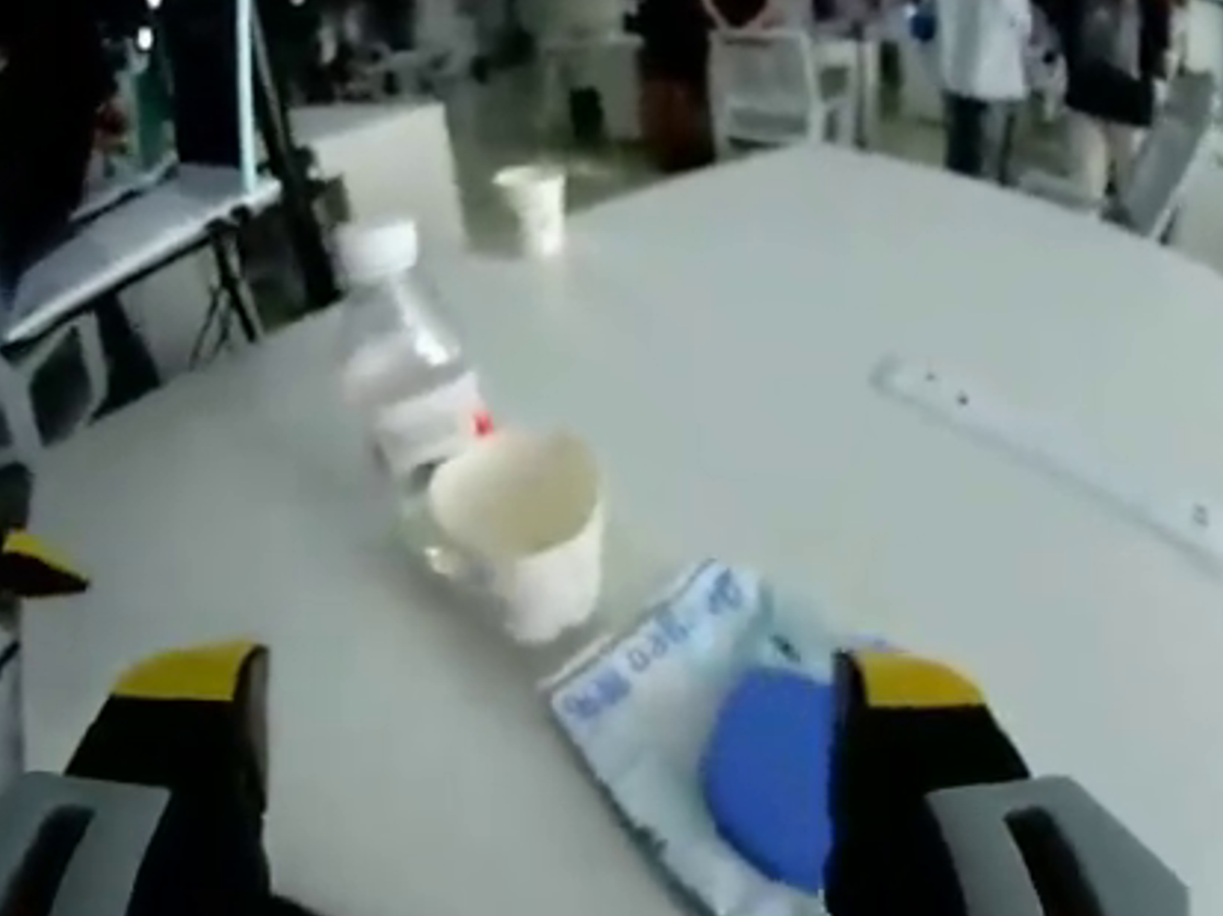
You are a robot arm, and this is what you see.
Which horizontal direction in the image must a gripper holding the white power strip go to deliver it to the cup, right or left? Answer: Left.
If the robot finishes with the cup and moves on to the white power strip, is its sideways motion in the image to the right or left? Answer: Right.
